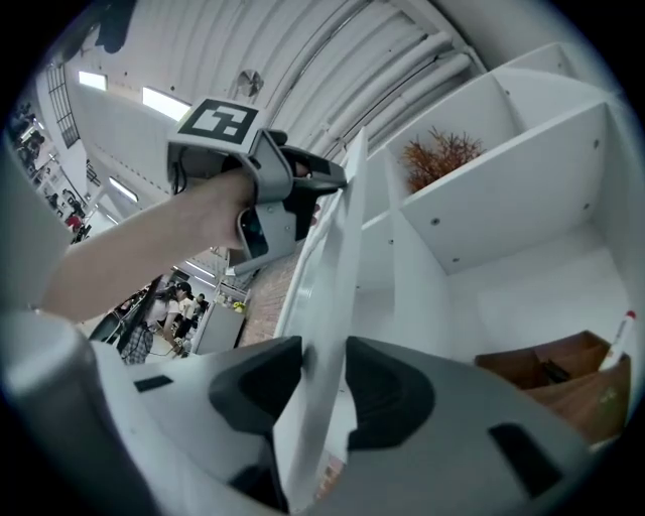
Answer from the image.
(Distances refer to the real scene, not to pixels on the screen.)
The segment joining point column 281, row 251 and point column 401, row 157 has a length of 47 cm.
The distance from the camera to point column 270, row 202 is 12 cm.
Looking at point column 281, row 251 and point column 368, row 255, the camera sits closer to point column 281, row 251.
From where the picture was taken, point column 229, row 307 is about 213 cm away.
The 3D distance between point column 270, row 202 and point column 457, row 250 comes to 33 cm.
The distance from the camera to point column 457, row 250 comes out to 24 cm.
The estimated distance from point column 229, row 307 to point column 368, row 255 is 251 cm.
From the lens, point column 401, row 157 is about 37 cm away.
